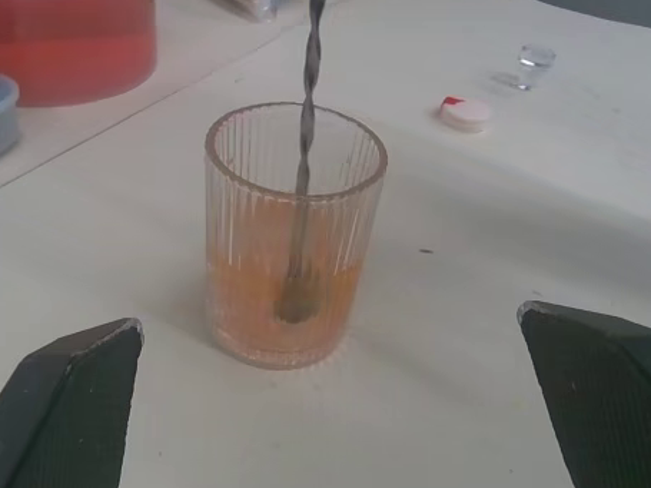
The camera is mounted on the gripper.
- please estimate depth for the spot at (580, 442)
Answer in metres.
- That's 0.08 metres.
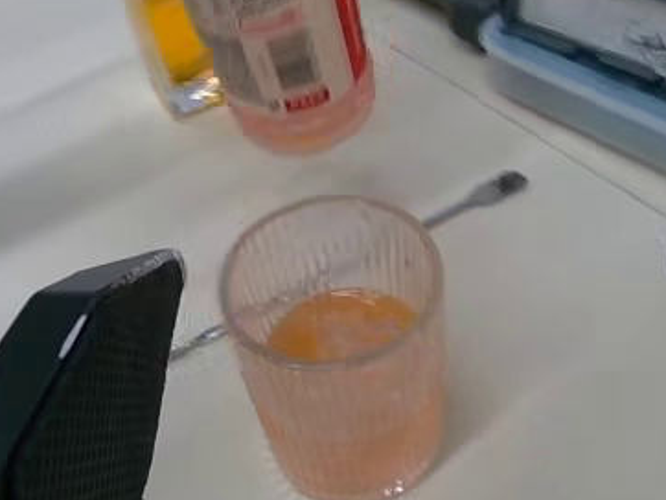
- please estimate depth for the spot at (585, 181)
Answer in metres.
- That's 0.37 metres.
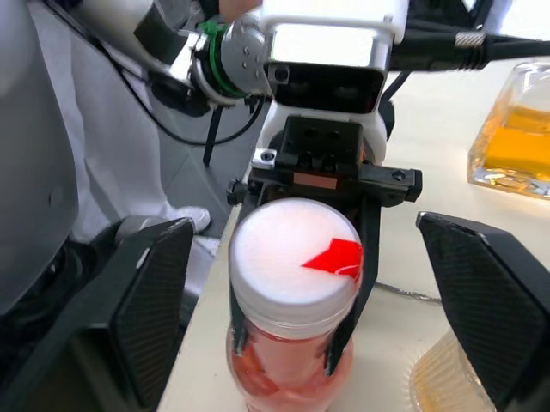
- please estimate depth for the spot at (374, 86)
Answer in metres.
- That's 0.12 metres.
